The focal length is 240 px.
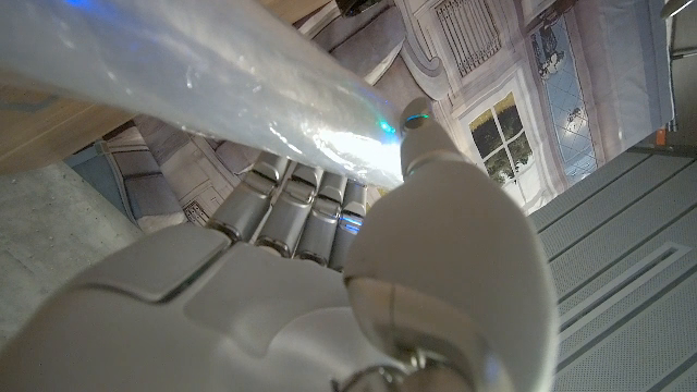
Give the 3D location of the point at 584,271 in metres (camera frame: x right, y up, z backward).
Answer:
(1.319, -0.353, -1.325)

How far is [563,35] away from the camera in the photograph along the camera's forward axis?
2.355 feet

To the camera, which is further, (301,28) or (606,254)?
(606,254)

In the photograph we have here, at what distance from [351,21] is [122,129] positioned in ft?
1.93

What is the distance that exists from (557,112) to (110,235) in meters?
1.31

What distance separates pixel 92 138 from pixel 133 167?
8.7 cm

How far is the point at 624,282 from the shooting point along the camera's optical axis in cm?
120.1

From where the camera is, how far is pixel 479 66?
2.253 ft

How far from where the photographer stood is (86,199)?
56.6 cm

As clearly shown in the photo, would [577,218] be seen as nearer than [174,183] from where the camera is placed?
No

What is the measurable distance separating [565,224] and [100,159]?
2.29 m

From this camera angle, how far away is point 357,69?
23.90 inches

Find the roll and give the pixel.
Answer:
(218, 88)

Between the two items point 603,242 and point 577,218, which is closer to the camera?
point 603,242

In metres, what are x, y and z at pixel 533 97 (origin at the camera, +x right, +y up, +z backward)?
(0.586, 0.299, -0.748)

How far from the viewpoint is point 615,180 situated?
1676 millimetres

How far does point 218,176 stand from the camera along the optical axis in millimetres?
613

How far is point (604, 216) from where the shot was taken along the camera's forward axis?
1.51 m
